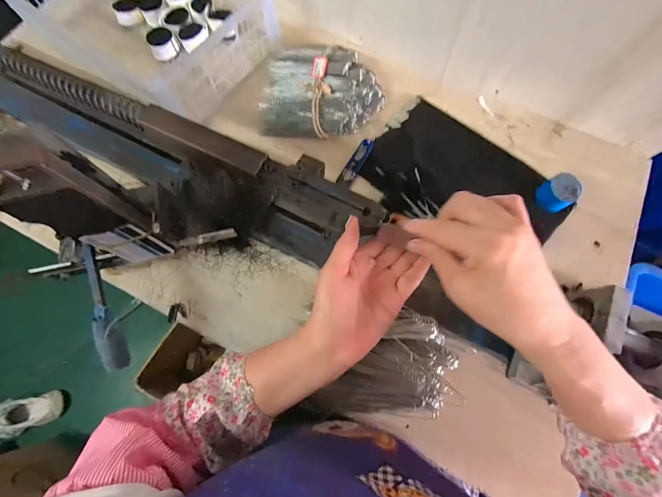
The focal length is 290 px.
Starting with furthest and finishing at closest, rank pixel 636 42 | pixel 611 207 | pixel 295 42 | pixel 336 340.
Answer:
pixel 295 42, pixel 611 207, pixel 636 42, pixel 336 340

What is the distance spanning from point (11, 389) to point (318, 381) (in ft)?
4.761

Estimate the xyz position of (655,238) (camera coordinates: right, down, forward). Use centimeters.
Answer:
(111.5, -3.3, 100.7)

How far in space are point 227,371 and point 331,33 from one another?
0.607m

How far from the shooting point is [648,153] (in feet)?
1.654

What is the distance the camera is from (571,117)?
1.692ft

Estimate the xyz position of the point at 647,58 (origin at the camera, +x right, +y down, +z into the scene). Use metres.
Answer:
(0.432, -0.260, 0.401)

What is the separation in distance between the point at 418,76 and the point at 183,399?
2.021 feet

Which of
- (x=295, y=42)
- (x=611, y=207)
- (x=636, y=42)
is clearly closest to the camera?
(x=636, y=42)

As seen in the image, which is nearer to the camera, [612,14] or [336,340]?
[336,340]

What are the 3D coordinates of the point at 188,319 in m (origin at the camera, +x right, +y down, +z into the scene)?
(-0.208, 0.104, 0.430)

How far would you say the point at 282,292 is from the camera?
1.451 feet

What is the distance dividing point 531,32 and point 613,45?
10.7 centimetres

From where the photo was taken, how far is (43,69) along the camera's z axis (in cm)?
36.5

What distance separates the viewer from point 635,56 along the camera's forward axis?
1.330 ft

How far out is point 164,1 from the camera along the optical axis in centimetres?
56.0

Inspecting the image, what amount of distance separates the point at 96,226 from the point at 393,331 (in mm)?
347

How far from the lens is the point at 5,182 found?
223mm

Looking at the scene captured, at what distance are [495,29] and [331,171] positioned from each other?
1.097 feet

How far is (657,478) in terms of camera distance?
0.185 metres

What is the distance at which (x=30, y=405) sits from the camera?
38.56 inches

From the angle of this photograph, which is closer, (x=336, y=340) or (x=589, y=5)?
(x=336, y=340)

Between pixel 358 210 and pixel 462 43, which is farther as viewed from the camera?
pixel 462 43
